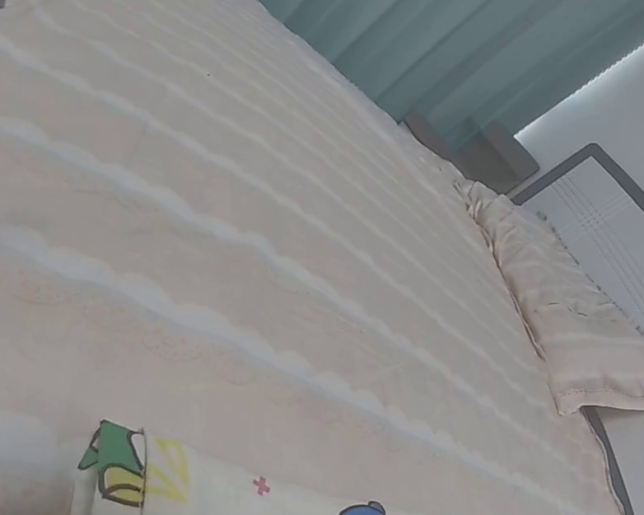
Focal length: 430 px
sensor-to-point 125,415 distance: 12.5cm
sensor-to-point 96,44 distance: 30.0cm
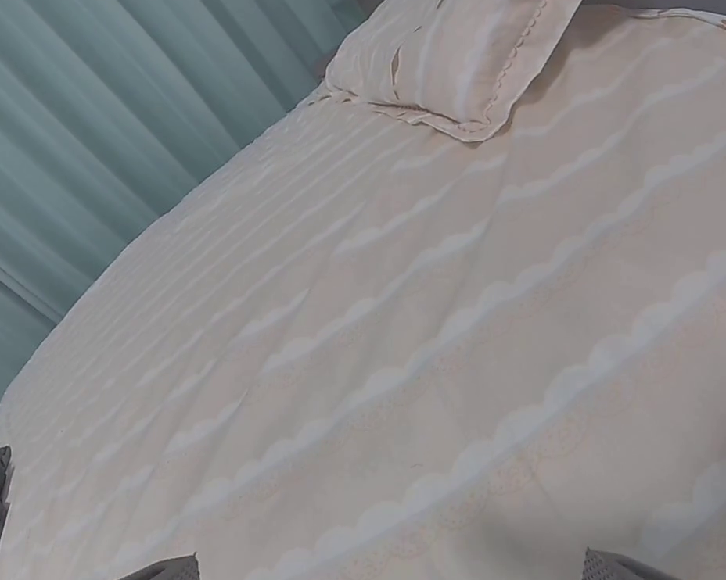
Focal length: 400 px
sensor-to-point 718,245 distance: 17.7cm
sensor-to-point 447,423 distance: 19.8cm
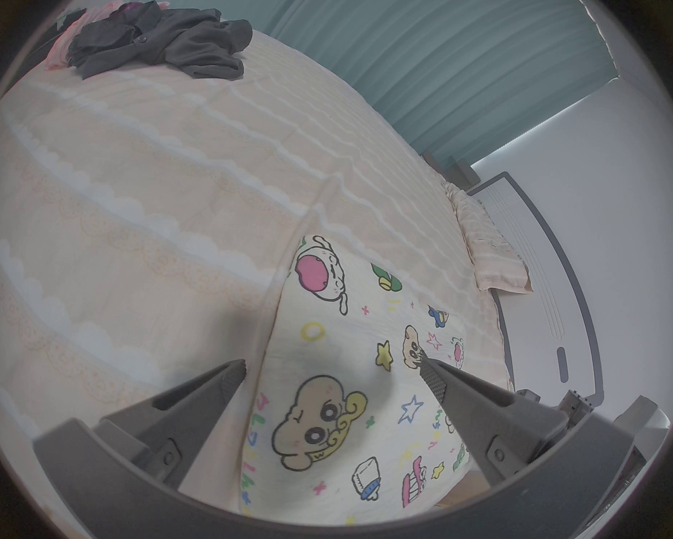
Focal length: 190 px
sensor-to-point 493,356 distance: 47.9cm
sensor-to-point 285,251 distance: 14.2cm
